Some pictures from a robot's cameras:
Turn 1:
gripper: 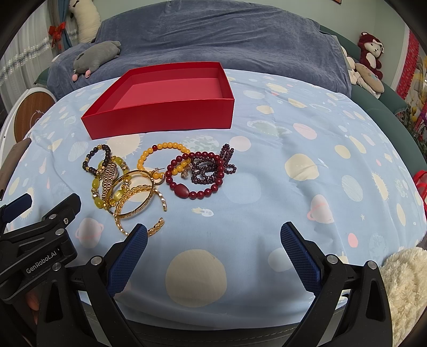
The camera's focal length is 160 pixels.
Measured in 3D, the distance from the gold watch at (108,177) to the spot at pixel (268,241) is 18.9 cm.
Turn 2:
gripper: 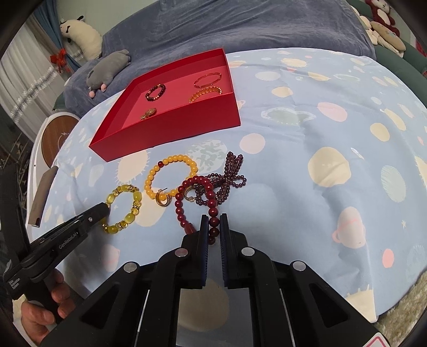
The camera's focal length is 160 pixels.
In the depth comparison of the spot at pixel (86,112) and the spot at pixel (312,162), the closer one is the spot at pixel (312,162).
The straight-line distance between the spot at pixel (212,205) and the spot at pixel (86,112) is 135.6 cm.
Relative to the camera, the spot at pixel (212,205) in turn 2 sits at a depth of 13.7 cm.
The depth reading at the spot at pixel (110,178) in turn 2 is 22.5 cm.
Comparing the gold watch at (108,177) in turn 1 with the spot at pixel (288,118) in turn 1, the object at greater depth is the spot at pixel (288,118) in turn 1.
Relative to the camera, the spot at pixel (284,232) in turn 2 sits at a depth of 12.3 cm.
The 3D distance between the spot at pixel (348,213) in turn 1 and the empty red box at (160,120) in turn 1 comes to 28.5 cm.
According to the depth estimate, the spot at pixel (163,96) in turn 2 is 31.3 cm from the camera.
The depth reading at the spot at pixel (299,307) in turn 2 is 4.4 cm.
